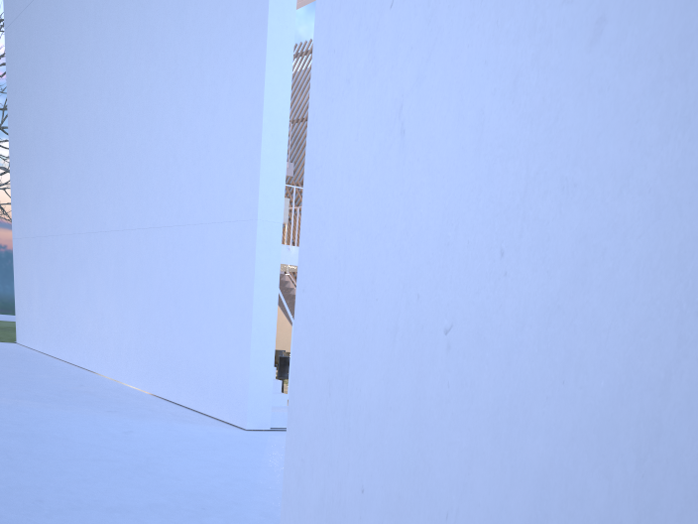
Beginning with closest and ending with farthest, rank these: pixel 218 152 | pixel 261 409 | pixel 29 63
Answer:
pixel 261 409 < pixel 218 152 < pixel 29 63

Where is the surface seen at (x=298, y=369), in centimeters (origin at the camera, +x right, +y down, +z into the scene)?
(-8, 16, 131)

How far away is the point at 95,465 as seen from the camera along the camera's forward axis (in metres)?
4.16

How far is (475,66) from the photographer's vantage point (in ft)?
3.41

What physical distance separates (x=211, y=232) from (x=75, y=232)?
3.65 meters

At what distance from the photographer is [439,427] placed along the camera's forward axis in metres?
1.00

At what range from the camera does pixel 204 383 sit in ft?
21.5

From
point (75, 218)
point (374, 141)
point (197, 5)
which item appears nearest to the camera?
point (374, 141)

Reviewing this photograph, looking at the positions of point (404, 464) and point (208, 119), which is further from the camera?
point (208, 119)

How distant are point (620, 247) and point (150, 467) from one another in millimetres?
3793

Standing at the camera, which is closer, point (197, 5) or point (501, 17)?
point (501, 17)

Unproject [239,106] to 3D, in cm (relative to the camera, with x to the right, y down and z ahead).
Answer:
(-73, -95, 632)

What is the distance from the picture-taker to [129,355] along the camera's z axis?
319 inches

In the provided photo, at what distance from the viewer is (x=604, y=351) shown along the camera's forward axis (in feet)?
2.67

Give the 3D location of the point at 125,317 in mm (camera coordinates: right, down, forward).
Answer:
(-2132, 497, 8230)

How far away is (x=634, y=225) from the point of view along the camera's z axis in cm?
81

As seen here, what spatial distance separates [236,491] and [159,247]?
13.0 ft

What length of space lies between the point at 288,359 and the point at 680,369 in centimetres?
745

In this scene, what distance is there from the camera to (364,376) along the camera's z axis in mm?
1153

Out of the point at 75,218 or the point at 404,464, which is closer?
the point at 404,464

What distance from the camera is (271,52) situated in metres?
6.05

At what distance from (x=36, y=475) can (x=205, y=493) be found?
2.66 ft
